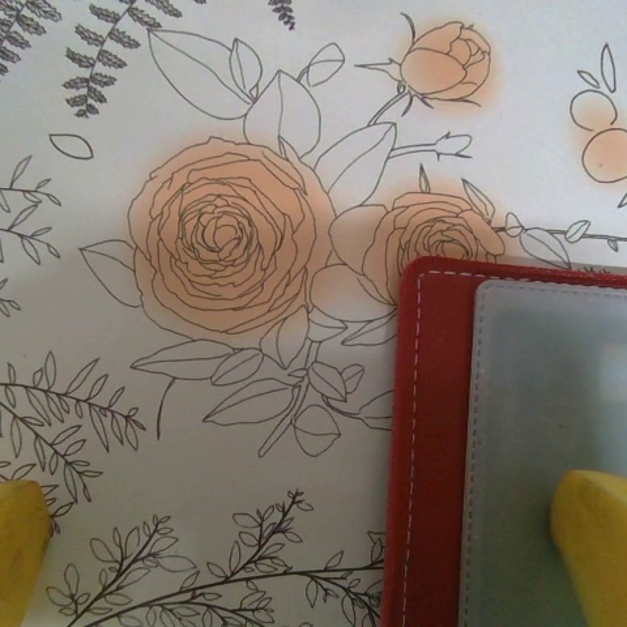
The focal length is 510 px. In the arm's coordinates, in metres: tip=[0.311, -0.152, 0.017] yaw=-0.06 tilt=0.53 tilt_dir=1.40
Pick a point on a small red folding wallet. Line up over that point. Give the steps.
Small red folding wallet: pixel (422, 571)
Going straight down, the gripper lands at: (297, 493)
Error right in the image ≈ 0.024 m
Error up in the image ≈ -0.015 m
Image right, in the arm's axes = (cos(yaw), sin(yaw)) = (cos(-0.06), sin(-0.06)) = (0.998, -0.060)
Image up, in the arm's axes = (-sin(yaw), cos(yaw)) = (0.060, 0.998)
Move = error right × image right + error up × image up = 0.024 × (0.998, -0.060) + (-0.015) × (0.060, 0.998) = (0.023, -0.016) m
Goal = tip + move = (0.311, -0.152) + (0.023, -0.016) = (0.334, -0.168) m
Length of the move = √(0.023² + (-0.016)²) = 0.028 m
Lined up before the move (within 0.02 m)? 0.028 ≥ 0.02, so no
